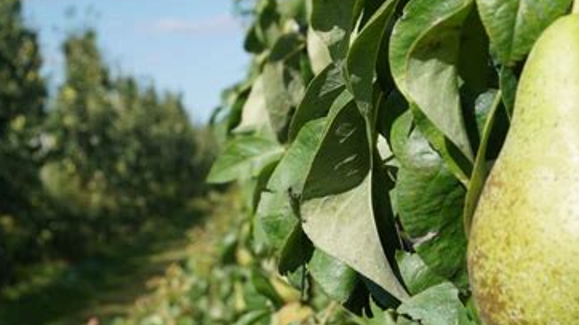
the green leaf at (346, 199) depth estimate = 0.526 metres
